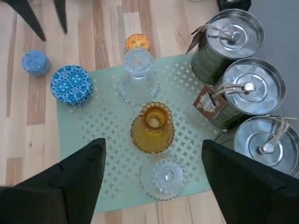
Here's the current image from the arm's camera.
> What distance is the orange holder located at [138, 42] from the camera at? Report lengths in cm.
49.6 cm
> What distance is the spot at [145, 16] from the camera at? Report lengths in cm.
57.8 cm
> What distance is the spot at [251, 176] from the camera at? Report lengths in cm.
6.9 cm
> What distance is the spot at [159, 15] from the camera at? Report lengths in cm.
58.2 cm
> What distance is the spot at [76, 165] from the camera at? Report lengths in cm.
7.0 cm
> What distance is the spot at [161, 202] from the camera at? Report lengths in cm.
43.4 cm
